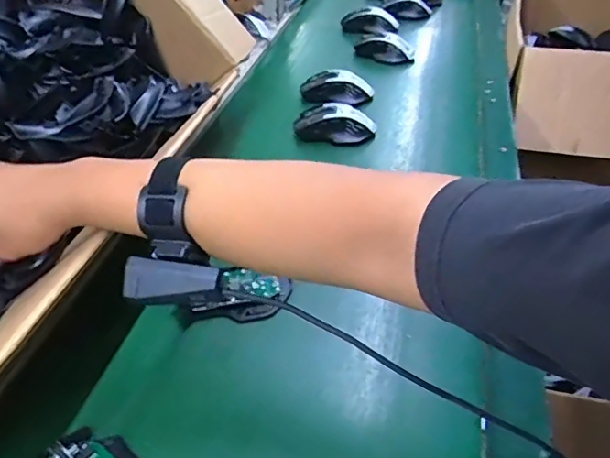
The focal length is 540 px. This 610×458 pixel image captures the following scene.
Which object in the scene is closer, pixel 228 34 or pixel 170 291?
pixel 170 291

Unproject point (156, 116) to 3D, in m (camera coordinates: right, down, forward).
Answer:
(-0.162, -0.122, 0.585)

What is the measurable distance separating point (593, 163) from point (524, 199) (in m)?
0.640

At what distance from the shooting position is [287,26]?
118.8 cm

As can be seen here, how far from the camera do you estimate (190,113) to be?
596 mm

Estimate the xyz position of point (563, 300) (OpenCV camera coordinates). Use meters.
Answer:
(0.122, 0.034, 0.254)

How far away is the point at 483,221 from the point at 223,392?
0.278 m

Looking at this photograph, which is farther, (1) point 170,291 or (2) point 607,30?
(2) point 607,30

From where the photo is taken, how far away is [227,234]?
378 mm

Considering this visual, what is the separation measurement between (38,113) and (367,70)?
1.946ft

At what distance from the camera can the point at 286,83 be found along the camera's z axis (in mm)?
1029

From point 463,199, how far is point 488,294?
5.6 centimetres

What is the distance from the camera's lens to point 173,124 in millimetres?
592

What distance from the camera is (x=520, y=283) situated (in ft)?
0.875

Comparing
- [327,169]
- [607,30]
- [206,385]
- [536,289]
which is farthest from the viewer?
[607,30]

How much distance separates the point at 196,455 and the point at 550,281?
11.66 inches

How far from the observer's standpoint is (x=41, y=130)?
0.537 meters

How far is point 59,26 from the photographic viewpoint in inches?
24.33

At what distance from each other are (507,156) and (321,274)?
19.76 inches

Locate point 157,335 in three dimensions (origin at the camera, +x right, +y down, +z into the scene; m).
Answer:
(-0.140, 0.101, 0.509)

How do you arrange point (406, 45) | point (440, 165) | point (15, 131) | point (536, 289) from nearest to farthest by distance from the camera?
1. point (536, 289)
2. point (15, 131)
3. point (440, 165)
4. point (406, 45)

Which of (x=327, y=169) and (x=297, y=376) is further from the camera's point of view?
(x=297, y=376)

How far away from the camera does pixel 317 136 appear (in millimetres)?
768
